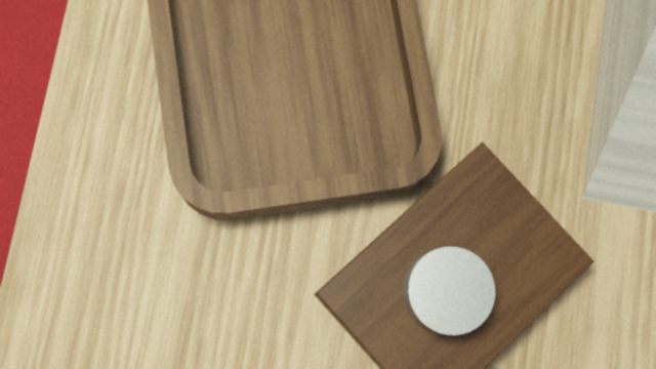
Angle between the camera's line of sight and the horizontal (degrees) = 79
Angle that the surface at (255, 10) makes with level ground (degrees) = 0
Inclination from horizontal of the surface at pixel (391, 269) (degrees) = 0
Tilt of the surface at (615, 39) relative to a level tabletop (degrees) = 90
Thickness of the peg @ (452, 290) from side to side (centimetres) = 3
